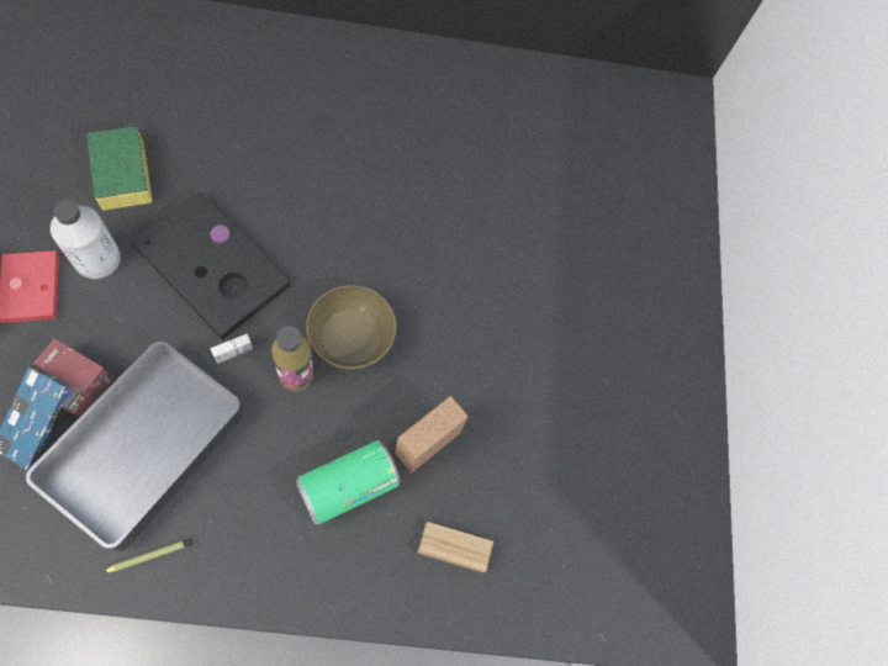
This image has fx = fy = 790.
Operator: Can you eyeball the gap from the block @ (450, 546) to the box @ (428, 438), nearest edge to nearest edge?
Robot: 0.070 m.
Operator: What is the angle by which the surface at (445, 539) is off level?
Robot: 0 degrees.
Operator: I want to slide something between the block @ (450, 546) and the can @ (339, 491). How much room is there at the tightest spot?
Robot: 0.060 m.
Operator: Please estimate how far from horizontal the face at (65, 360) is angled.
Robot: 0 degrees.
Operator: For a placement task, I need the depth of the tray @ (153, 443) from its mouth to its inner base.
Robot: 0.039 m.
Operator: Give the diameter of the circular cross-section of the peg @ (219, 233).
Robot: 0.027 m.
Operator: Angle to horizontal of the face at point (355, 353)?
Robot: 0 degrees.
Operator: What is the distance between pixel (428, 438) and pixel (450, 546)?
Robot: 0.149 m.
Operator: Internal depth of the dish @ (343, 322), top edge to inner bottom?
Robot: 0.039 m.
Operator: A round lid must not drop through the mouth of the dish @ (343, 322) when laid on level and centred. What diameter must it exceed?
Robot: 0.121 m.
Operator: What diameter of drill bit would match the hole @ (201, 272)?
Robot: 0.019 m.
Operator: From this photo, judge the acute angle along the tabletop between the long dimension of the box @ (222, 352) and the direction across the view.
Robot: 27 degrees.
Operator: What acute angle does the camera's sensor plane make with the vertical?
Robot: 68 degrees.
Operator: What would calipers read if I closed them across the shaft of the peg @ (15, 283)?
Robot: 0.016 m.
